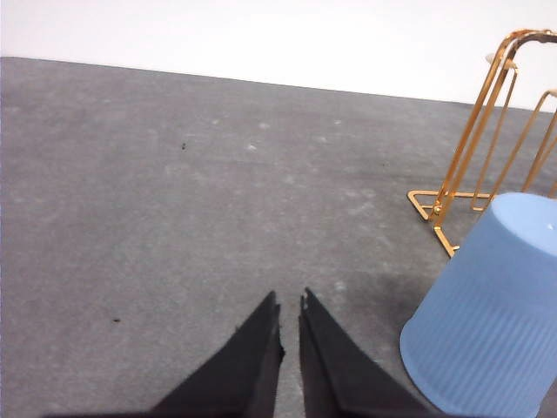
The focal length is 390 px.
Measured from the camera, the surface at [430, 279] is 313 millimetres away.
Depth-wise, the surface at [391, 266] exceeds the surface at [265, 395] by 232 millimetres.
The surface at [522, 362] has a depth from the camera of 188 millimetres.
